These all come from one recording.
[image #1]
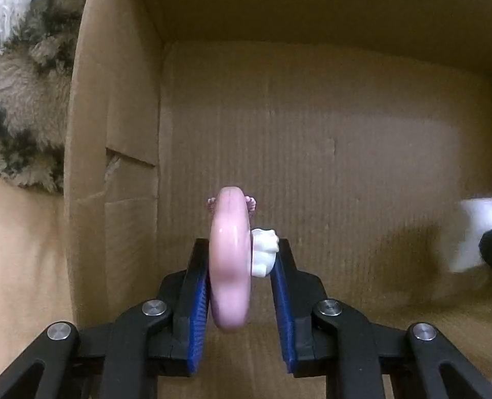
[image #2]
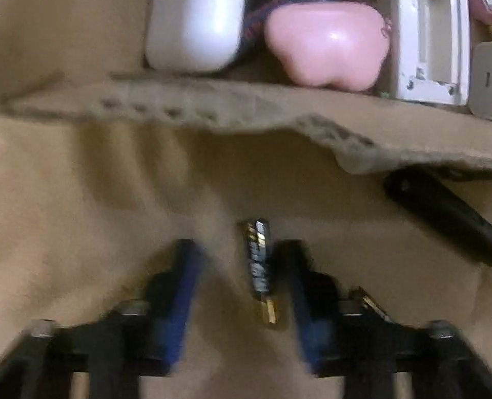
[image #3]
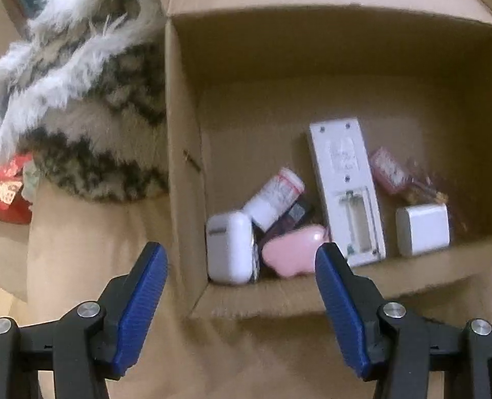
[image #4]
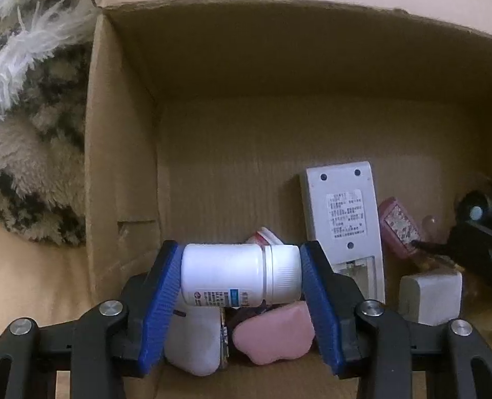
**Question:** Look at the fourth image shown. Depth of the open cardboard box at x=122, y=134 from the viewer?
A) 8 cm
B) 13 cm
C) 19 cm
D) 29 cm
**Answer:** B

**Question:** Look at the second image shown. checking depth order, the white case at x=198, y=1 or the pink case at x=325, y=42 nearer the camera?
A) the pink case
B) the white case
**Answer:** B

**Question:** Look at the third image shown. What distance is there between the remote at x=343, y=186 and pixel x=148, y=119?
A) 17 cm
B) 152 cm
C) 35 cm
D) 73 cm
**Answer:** A

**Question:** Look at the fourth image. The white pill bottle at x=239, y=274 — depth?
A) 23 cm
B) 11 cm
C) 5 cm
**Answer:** B

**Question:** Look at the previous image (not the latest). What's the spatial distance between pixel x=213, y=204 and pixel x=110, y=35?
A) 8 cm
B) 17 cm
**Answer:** B

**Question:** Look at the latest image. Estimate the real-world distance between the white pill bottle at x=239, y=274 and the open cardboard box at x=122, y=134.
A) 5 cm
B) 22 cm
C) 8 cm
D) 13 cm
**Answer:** C

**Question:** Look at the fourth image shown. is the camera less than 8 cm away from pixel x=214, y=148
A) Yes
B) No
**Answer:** B

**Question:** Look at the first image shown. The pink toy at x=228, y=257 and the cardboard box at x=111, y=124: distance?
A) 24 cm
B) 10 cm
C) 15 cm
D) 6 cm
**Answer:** D

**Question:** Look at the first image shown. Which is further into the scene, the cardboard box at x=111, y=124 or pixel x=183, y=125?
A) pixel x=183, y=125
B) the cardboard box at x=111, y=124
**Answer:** A

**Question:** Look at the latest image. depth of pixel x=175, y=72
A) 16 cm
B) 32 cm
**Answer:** A

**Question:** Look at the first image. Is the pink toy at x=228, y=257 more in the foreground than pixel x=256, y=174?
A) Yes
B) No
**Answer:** A

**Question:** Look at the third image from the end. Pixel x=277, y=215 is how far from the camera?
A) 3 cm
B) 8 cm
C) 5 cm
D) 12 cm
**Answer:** D

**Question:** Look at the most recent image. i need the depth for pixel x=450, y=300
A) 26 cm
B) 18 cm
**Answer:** B

